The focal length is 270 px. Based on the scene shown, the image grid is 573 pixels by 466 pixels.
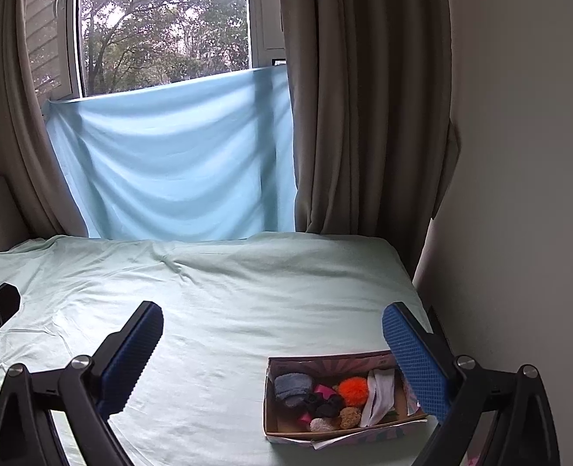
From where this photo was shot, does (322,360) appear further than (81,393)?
Yes

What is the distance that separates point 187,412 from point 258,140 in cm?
96.2

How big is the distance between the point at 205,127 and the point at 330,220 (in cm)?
61.7

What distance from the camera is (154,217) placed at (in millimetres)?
1197

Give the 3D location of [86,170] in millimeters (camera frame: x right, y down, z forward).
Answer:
(-1009, -318, 1047)

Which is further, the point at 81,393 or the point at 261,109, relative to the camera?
the point at 261,109

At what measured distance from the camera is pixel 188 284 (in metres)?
0.82

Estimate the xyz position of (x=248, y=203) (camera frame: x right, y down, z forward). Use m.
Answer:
(-0.168, -0.133, 1.178)

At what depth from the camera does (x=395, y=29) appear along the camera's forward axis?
62.5cm

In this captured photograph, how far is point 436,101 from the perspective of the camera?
0.72 m

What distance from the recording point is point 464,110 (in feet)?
2.13

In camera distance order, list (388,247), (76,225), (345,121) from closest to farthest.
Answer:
1. (345,121)
2. (388,247)
3. (76,225)

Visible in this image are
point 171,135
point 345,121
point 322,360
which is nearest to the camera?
point 322,360

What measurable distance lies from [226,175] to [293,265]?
1.673 feet

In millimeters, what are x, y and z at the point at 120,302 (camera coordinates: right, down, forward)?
(-544, 233, 735)

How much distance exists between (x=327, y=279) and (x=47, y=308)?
1.03m

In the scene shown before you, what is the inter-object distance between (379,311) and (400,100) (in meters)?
0.69

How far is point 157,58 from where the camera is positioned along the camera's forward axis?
834 mm

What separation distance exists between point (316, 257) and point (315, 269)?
0.147 ft

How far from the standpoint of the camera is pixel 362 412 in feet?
1.43

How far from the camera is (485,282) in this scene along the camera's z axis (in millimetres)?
612

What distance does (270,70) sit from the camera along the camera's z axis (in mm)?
872
